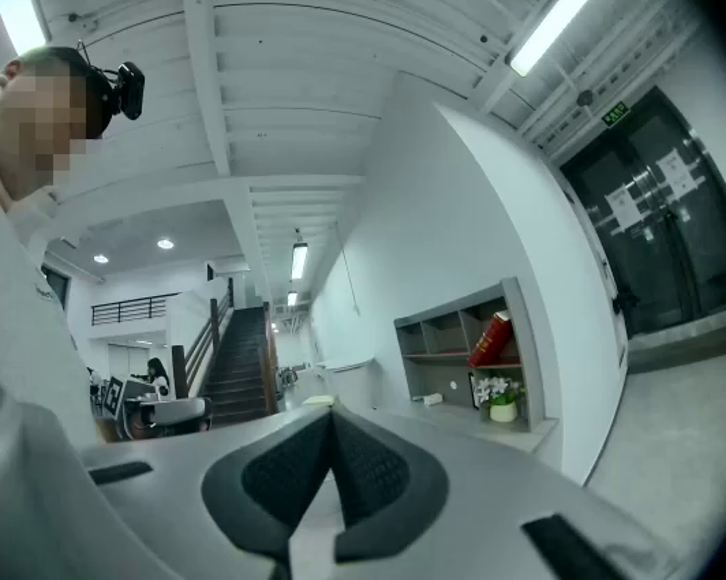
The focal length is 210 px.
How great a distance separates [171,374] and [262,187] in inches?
109.84

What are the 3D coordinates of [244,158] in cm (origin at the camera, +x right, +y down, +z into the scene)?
(-93.9, -109.4, 135.5)

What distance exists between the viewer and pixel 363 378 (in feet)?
5.378

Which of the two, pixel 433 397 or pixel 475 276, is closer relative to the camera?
pixel 475 276

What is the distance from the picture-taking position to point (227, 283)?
5869 millimetres

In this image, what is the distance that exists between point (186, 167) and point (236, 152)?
444mm

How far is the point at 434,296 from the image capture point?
124.6 centimetres

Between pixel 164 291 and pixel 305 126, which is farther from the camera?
pixel 164 291

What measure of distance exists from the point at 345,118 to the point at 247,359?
4.268 metres

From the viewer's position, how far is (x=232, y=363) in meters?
3.466

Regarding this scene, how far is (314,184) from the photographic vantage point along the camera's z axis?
1.935 metres

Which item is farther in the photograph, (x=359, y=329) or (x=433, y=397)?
(x=359, y=329)

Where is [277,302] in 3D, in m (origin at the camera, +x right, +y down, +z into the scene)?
(-2.300, 0.332, 5.238)

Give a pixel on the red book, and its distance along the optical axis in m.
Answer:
(491,337), 0.718 m

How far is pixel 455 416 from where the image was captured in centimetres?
92.7

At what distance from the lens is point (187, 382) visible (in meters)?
2.331

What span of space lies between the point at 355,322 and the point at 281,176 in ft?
5.868

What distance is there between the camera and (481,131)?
3.229 ft
